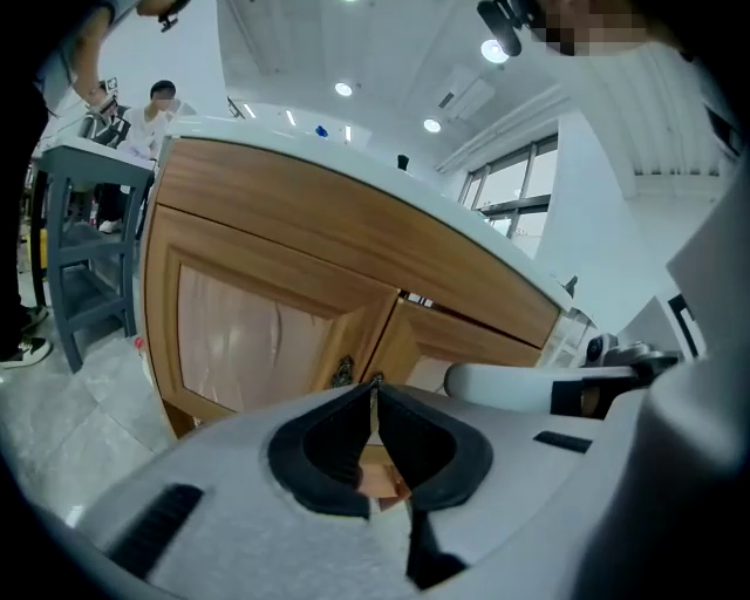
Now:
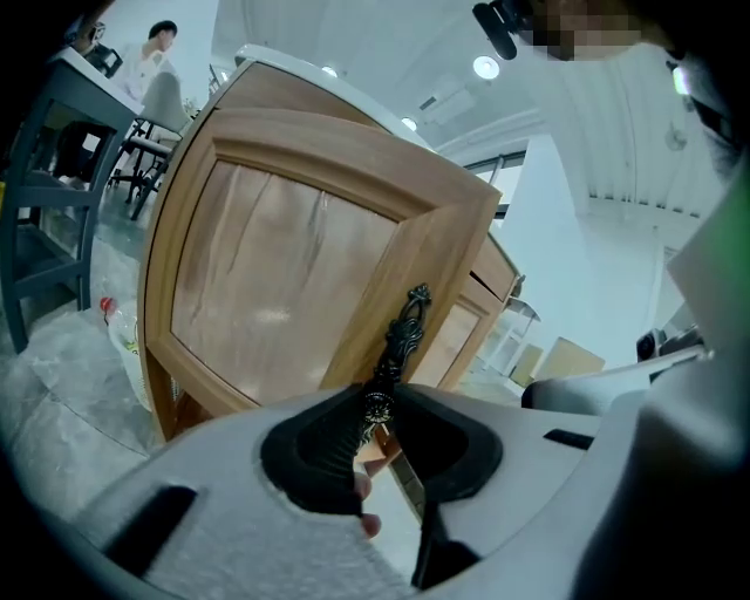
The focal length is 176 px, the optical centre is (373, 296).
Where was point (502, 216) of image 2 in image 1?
[544, 208]
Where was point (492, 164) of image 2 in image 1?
[526, 153]
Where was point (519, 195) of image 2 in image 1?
[559, 183]
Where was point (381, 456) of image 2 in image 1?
[392, 495]
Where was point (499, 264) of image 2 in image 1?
[530, 302]
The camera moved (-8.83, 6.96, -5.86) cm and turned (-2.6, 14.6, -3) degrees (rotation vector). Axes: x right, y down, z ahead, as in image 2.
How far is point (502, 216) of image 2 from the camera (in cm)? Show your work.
In image 1: (544, 208)
Lens distortion: too large to triangulate
Depth ≈ 287.0 cm
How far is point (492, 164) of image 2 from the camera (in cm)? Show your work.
In image 1: (526, 153)
Lens distortion: too large to triangulate
Depth ≈ 347.0 cm
